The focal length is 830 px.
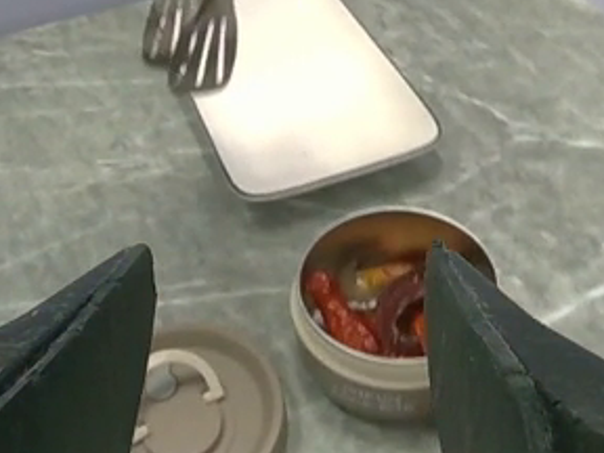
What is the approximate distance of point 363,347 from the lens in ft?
1.446

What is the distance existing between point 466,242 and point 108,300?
1.222ft

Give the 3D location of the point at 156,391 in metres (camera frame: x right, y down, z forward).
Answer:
(-0.078, 0.088, 0.452)

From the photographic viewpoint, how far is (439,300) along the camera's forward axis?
126 millimetres

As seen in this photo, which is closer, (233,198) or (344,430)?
(344,430)

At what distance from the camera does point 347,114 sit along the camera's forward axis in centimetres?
60.8

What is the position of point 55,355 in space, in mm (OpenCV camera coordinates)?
(-28, 15, 96)

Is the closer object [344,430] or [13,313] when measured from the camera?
[344,430]

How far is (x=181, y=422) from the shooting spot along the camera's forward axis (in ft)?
1.449

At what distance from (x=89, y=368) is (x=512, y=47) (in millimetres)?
634

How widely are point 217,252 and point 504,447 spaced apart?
1.535ft

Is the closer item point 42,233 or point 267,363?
point 267,363

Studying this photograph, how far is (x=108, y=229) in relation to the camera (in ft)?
1.860

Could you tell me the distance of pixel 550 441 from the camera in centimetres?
7.1

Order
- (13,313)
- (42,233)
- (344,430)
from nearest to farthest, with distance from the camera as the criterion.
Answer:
1. (344,430)
2. (13,313)
3. (42,233)

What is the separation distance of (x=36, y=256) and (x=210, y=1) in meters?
0.217

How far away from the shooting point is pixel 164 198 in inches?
22.97

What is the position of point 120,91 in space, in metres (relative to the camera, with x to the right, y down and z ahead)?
(-0.149, -0.112, 0.674)

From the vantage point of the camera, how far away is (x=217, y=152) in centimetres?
56.5

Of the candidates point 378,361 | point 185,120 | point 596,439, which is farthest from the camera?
point 185,120

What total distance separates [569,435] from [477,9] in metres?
0.705

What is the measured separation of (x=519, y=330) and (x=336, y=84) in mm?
546

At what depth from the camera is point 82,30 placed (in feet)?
2.439
